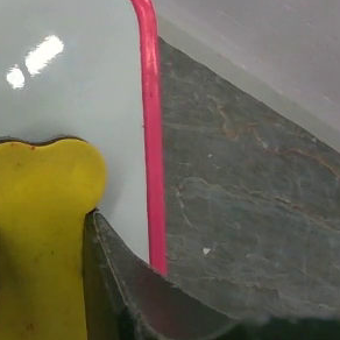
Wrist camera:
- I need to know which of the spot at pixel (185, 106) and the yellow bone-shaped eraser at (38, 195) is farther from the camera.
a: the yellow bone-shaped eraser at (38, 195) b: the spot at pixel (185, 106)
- b
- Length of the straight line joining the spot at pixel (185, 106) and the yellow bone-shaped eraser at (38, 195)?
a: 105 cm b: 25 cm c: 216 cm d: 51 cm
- b
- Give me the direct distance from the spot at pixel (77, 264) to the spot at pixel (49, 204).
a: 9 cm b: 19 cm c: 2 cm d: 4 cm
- c
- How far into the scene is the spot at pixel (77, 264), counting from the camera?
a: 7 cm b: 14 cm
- b
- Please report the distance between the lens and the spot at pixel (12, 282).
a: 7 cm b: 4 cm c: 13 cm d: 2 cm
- c
